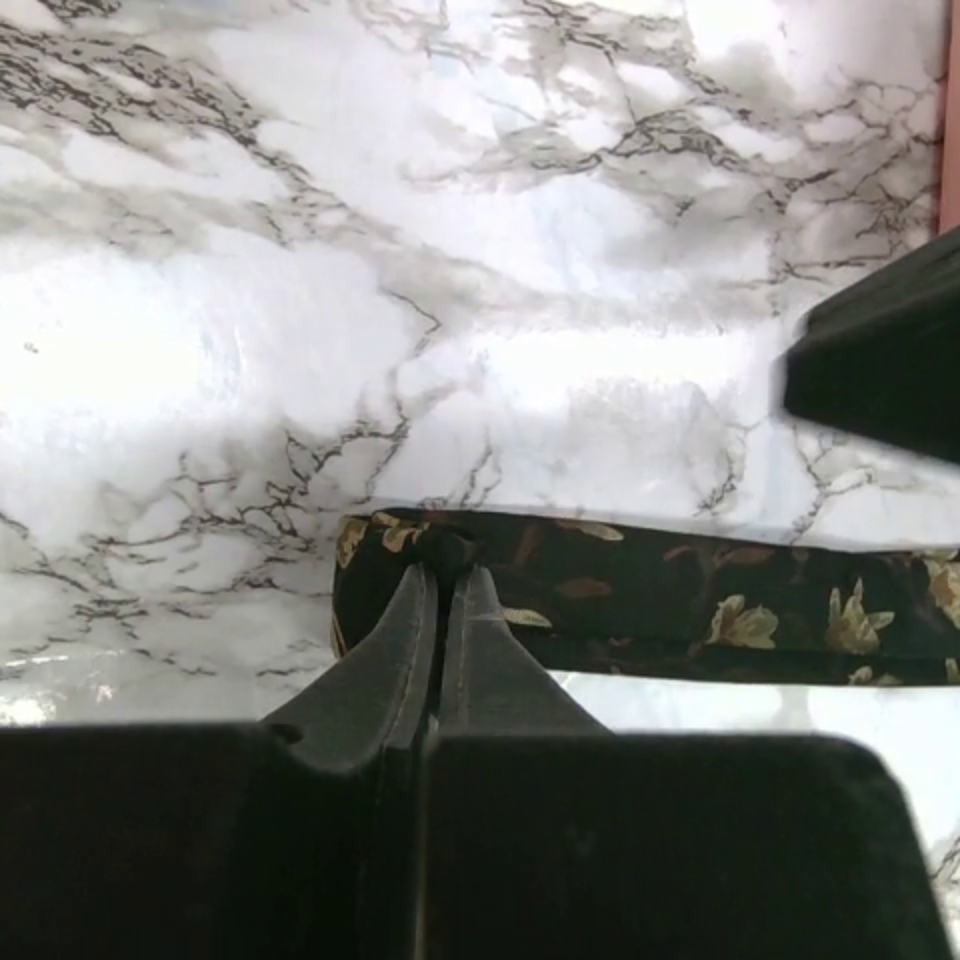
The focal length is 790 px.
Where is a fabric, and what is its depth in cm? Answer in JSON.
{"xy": [603, 599], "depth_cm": 21.6}
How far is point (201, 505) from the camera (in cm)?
18.4
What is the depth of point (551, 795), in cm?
3.2
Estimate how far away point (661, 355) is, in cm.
22.6
